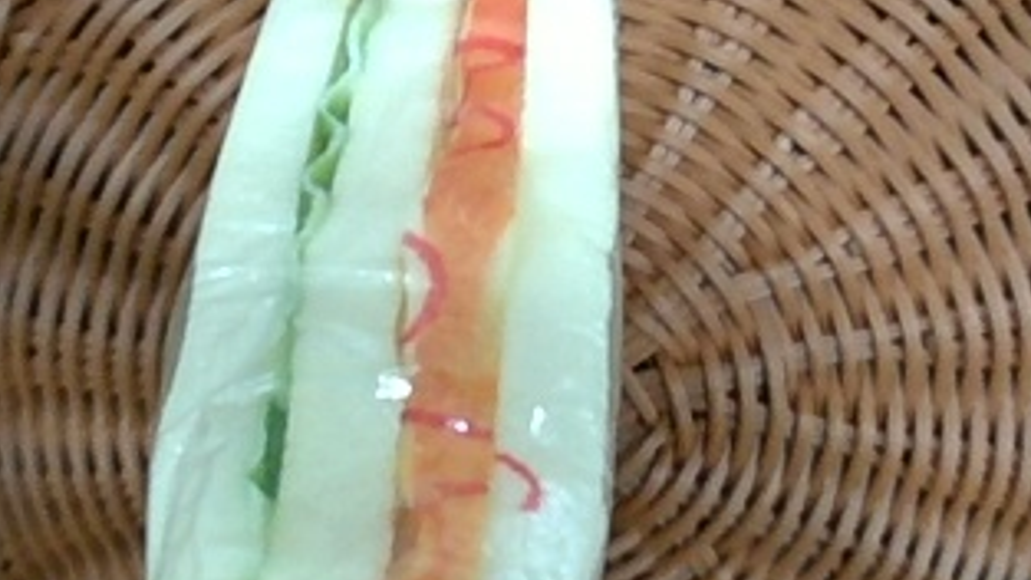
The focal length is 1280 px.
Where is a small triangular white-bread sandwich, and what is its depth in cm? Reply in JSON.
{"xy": [390, 509], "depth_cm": 13.7}
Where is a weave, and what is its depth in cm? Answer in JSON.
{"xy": [983, 347], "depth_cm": 21.3}
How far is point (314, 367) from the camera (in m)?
0.14
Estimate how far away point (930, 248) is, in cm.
21.2
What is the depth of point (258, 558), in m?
0.14
